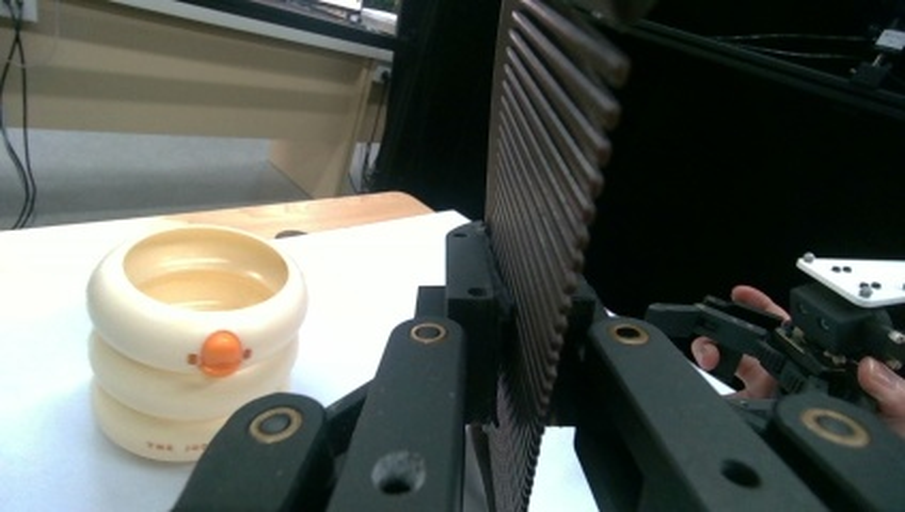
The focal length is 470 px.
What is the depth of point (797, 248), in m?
0.985
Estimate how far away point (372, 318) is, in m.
0.408
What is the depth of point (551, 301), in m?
0.067
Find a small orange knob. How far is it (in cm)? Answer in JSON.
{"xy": [220, 353], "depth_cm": 20.7}
